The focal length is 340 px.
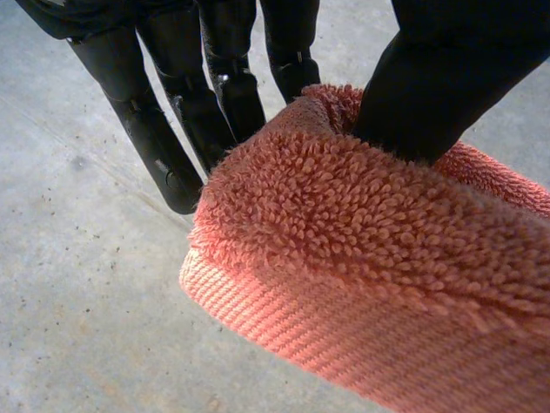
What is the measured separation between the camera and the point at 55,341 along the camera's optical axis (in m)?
0.702

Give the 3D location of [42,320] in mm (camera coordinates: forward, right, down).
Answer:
(721, -496, 242)

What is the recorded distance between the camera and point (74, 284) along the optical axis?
0.755m

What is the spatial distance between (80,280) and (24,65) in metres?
0.743

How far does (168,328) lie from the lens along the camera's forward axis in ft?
2.355

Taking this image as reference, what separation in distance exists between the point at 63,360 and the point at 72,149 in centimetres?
53.0

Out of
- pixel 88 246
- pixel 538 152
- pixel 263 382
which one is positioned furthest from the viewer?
pixel 538 152

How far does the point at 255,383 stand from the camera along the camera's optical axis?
676 millimetres

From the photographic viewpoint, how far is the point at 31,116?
96.0 centimetres

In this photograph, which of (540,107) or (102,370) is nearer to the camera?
(102,370)

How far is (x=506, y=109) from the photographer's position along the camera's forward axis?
1.010m

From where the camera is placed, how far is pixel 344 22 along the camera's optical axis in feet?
3.677

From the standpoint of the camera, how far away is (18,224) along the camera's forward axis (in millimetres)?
818

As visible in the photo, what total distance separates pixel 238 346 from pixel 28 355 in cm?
43.0

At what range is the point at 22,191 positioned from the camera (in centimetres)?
85.7

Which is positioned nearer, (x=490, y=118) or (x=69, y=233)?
(x=69, y=233)

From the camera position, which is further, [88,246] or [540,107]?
[540,107]

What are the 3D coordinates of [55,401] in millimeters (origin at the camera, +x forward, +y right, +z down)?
(656, -427, 378)

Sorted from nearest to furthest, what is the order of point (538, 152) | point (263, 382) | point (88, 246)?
point (263, 382), point (88, 246), point (538, 152)

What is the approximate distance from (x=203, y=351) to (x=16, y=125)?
811 mm

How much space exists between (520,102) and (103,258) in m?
1.240

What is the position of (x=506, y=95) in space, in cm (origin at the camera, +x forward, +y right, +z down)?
(103.4, 70.9, -33.9)

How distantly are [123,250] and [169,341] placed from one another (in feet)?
0.780
